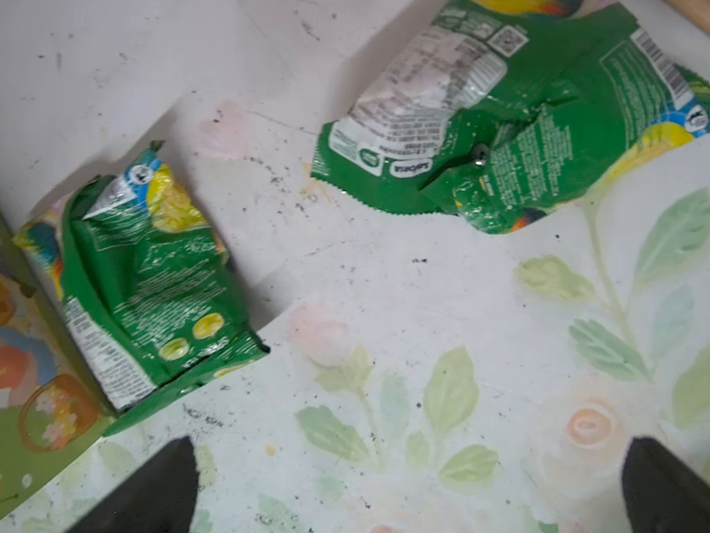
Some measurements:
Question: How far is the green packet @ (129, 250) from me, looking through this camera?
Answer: Approximately 261 millimeters.

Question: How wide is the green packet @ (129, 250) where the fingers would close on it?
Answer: It's about 103 millimeters across.

